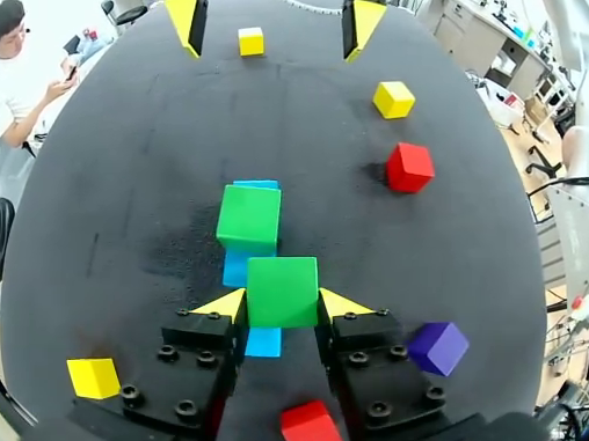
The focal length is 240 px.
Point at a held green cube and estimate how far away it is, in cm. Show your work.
Pixel: (282, 289)
Edge pixels: (245, 296), (319, 288)
Size in the image = √((319 - 245)² + (296 - 288)²) = 74 px
Physical size ≈ 3.2 cm
Distance = focal length · physical size / size in the image = 240 · 3.2 / 74 = 10.4 cm
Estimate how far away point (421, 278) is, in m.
0.166
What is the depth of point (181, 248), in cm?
17.3
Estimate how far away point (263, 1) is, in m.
0.389
